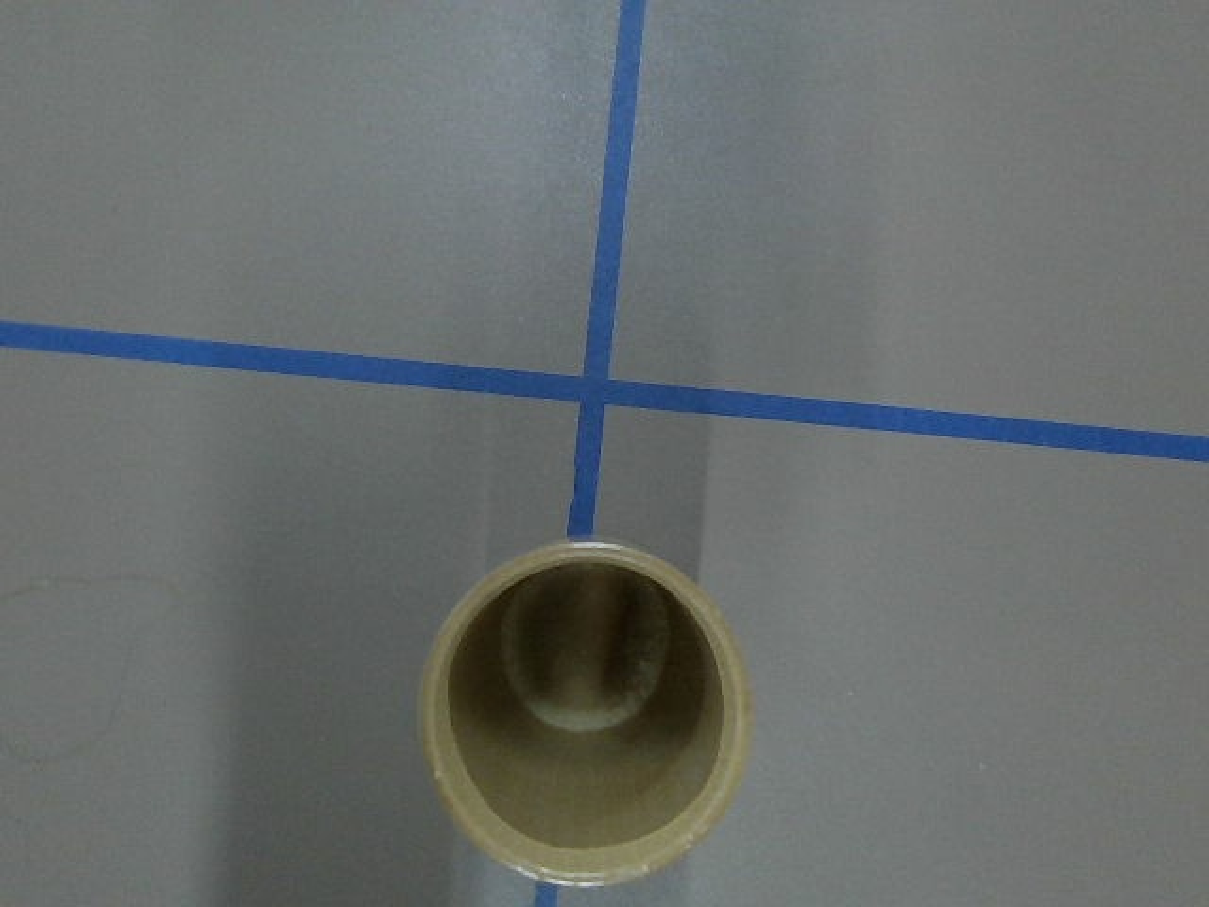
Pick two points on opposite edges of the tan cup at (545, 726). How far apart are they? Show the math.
Actual span ≈ 7.7 cm
Edges: (432, 765), (742, 661)
Span in pixels = √((742 − 432)² + (765 − 661)²) = 327 px
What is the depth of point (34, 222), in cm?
34.6
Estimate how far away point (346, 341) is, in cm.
34.6
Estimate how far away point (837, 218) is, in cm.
35.2
